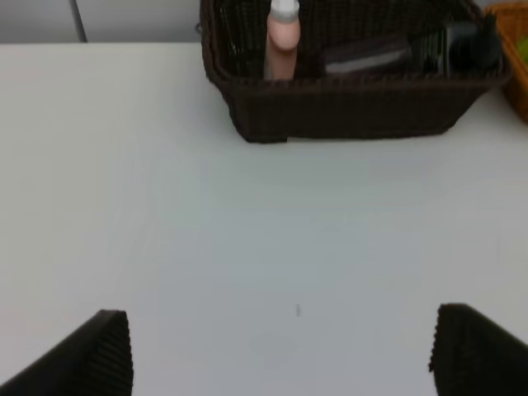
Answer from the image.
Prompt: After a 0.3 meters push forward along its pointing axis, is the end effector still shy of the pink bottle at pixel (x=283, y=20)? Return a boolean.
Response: True

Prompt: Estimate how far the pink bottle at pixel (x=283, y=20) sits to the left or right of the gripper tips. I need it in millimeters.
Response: 13 millimeters to the right, roughly.

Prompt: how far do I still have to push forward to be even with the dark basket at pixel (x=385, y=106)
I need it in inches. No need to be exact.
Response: Looks like 15 inches.

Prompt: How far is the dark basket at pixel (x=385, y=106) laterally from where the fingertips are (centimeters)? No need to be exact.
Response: About 11 centimeters to the right, I think.

